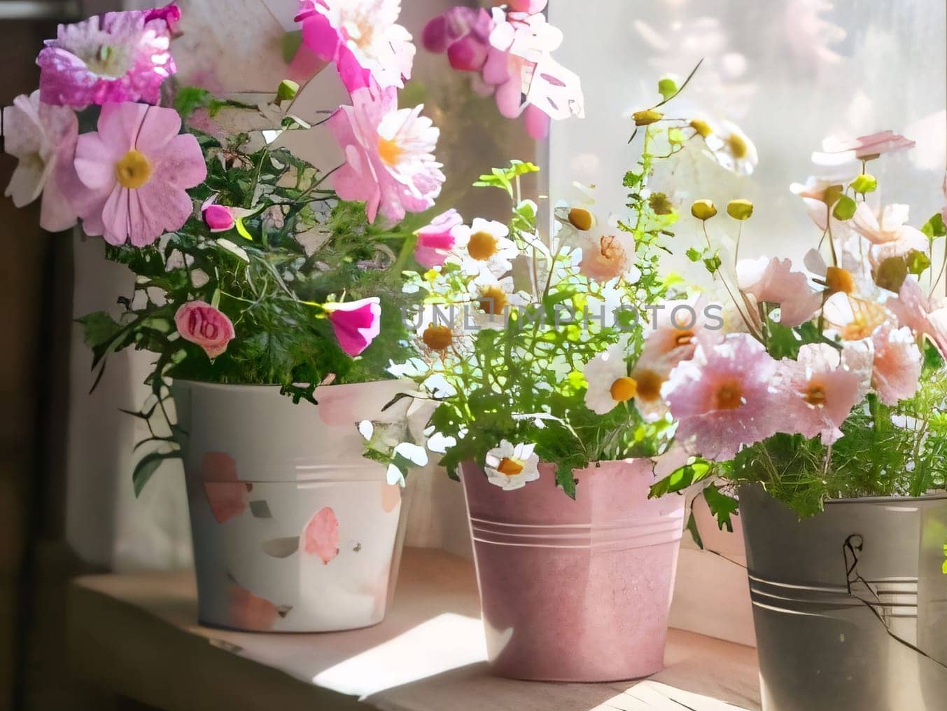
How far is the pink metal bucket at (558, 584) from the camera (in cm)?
203.2
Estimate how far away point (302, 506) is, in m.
2.092
